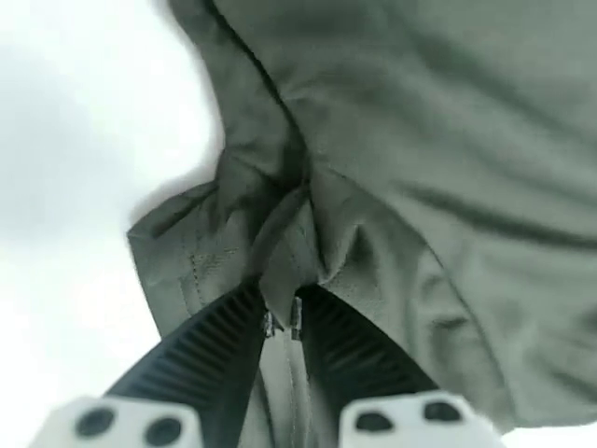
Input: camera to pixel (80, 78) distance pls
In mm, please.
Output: Roughly 132mm
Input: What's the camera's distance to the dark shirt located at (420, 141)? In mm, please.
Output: Roughly 129mm
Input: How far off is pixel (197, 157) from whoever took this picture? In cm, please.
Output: Roughly 14.2cm
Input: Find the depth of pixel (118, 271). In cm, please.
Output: Roughly 15.5cm
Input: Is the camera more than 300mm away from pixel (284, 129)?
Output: No
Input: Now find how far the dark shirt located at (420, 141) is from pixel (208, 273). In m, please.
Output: Roughly 0.079m
